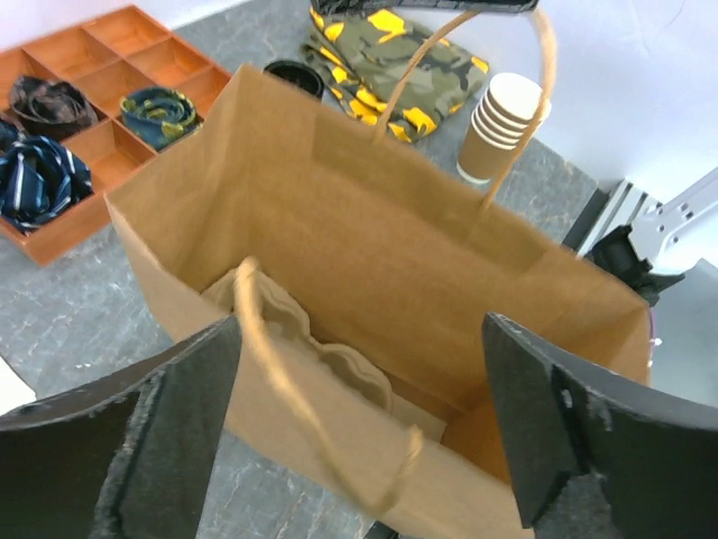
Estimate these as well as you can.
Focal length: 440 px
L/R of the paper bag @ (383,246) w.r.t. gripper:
Right
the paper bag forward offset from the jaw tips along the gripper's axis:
0.135 m
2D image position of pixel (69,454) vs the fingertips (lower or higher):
Lower
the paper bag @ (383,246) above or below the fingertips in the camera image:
Above
